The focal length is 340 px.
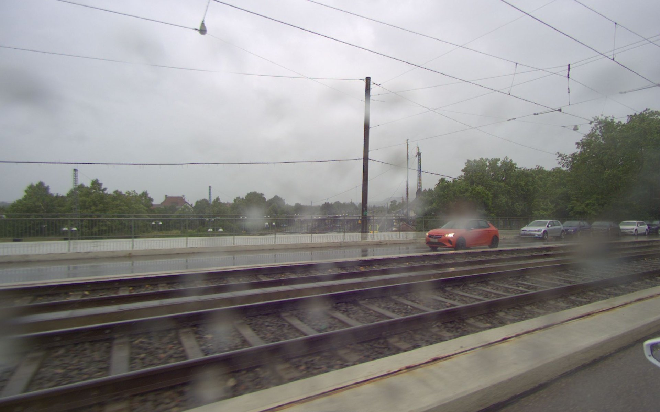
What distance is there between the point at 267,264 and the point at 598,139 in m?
59.7

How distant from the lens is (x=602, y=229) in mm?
30624

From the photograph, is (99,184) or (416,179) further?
(99,184)

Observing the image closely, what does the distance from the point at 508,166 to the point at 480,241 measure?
71173 mm

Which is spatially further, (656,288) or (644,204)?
(644,204)

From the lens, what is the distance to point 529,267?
26.9ft

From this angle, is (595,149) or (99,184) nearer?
(595,149)

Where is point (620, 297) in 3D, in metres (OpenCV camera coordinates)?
(4.57, 1.35, 5.37)

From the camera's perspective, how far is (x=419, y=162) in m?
50.6

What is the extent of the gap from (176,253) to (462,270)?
37.7 feet

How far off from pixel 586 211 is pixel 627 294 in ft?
162

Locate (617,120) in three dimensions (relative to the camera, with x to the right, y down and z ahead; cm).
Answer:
(4278, -1271, 5081)

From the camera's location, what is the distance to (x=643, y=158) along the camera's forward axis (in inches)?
1761

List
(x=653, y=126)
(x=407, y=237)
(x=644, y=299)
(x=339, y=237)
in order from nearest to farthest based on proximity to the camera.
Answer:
(x=644, y=299), (x=339, y=237), (x=407, y=237), (x=653, y=126)

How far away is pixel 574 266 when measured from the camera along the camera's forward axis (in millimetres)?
9032

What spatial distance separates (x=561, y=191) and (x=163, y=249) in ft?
185

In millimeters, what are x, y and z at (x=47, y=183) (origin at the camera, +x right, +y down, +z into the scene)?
(-63191, -5279, 74999)

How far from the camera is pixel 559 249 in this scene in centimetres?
1204

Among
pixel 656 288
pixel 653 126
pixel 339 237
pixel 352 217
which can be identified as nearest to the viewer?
pixel 656 288

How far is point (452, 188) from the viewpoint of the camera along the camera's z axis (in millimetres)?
36755

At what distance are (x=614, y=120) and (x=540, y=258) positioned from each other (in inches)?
2108

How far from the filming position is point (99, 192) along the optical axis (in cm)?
6929

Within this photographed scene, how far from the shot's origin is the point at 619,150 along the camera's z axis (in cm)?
5010
